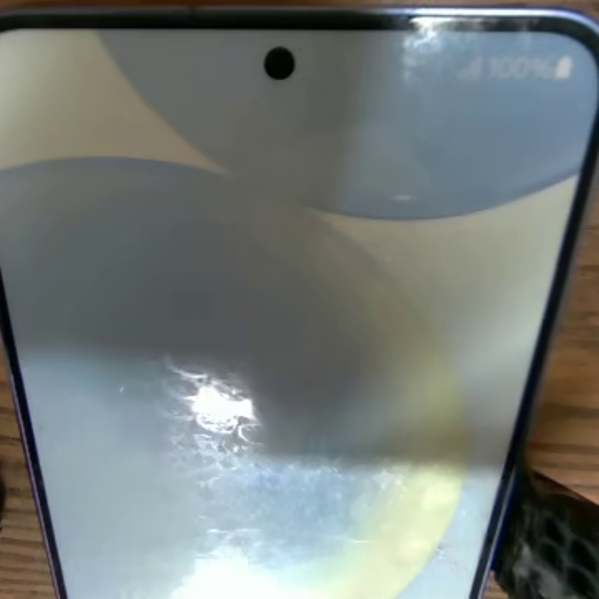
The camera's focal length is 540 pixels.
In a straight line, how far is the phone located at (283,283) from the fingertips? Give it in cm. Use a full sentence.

The gap from the gripper tips to the phone located at (283,283) is around 4.4 cm.

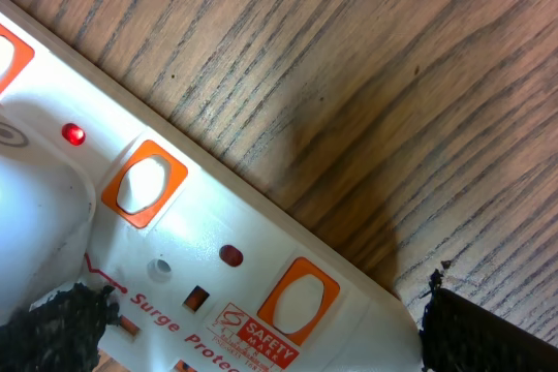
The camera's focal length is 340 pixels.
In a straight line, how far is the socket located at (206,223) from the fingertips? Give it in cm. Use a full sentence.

The gap from the gripper tips to the socket located at (206,223) is around 2.9 cm.

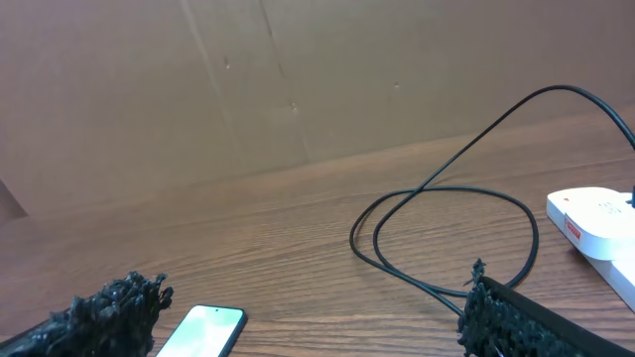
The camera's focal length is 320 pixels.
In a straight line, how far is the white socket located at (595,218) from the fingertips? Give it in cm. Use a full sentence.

The gap from the gripper tips to the white socket located at (595,218) is around 29.1 cm.

